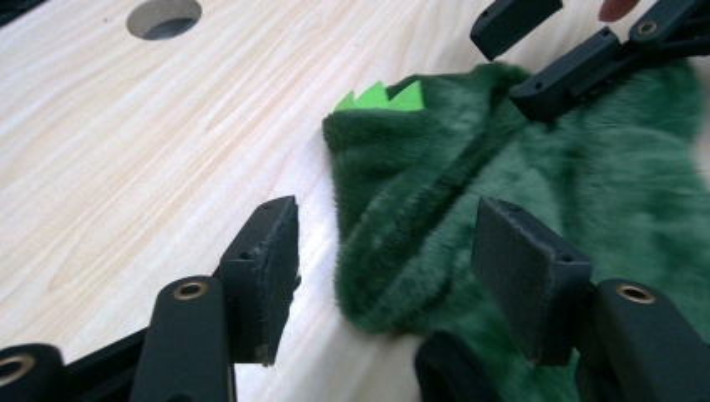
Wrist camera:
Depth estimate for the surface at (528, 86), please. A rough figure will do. 15 cm
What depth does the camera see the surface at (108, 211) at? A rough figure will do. 17 cm
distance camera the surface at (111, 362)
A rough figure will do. 6 cm
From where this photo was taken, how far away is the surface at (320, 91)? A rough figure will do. 21 cm
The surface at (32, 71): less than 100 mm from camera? nope
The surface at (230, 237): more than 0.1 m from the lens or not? yep
